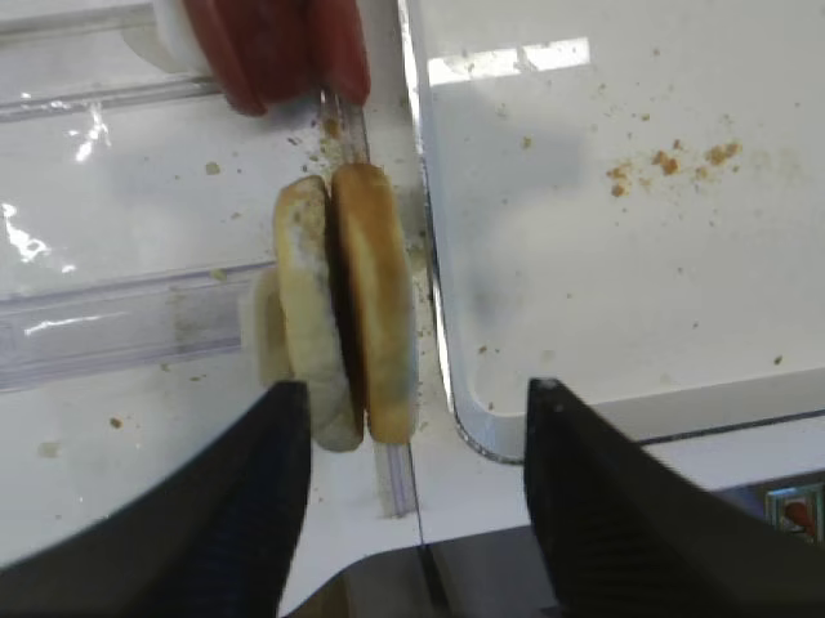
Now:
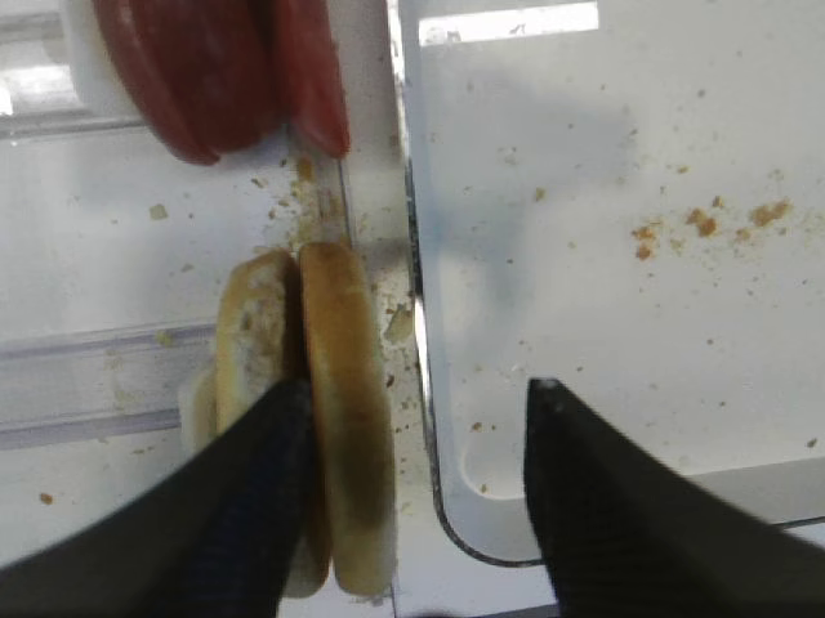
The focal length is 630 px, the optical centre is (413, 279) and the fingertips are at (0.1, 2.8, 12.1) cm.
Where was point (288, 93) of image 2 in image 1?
[321, 48]
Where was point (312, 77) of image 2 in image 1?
[342, 27]
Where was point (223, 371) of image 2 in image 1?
[282, 250]
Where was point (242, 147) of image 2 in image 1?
[285, 99]
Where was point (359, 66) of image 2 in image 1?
[373, 40]
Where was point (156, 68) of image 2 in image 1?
[223, 22]
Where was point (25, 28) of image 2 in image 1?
[107, 19]
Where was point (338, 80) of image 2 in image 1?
[361, 34]
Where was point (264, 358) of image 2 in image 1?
[312, 241]
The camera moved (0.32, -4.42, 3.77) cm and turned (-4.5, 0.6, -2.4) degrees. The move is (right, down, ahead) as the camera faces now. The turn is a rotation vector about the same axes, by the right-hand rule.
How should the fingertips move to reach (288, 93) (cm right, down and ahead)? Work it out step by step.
Same point in image 1: (321, 48)
Lens distortion: small
With the camera's turn undone = (321, 48) rotated by (4.5, -0.6, 2.4) degrees = (322, -14)
Shift in y = -14 - 93 = -107 px
Pixels from centre = -14 - 279 = -293 px
Depth = (focal length * move down - pixels from centre * move ahead) / shift = (630 * (-4.42) - (-293) * 3.77) / (-107) = (-2784.6 - (-1104.61)) / (-107) = -1679.99 / (-107) = 15.7 cm
Right of the camera = (x - centre x) * depth / focal length = (288 - 413) * 15.7 / 630 = -3.1 cm
Down from the camera = (y - centre y) * depth / focal length = (93 - 279) * 15.7 / 630 = -4.6 cm
From the fingertips = (right, down, depth) - fingertips = (-3.1, -4.6, 15.7) - (0.1, 2.8, 12.1) = (-3.2, -7.4, 3.6) cm
Would closing now pinch that exact spot? no
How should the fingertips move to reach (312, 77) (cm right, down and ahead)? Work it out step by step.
Same point in image 1: (342, 27)
Lens distortion: small
With the camera's turn undone = (342, 27) rotated by (4.5, -0.6, 2.4) degrees = (345, -36)
Shift in y = -36 - 77 = -113 px
Pixels from centre = -36 - 279 = -315 px
Depth = (focal length * move down - pixels from centre * move ahead) / shift = (630 * (-4.42) - (-315) * 3.77) / (-113) = (-2784.6 - (-1187.55)) / (-113) = -1597.05 / (-113) = 14.1 cm
Right of the camera = (x - centre x) * depth / focal length = (312 - 413) * 14.1 / 630 = -2.3 cm
Down from the camera = (y - centre y) * depth / focal length = (77 - 279) * 14.1 / 630 = -4.5 cm
From the fingertips = (right, down, depth) - fingertips = (-2.3, -4.5, 14.1) - (0.1, 2.8, 12.1) = (-2.4, -7.3, 2.0) cm
Would closing now pinch that exact spot? no
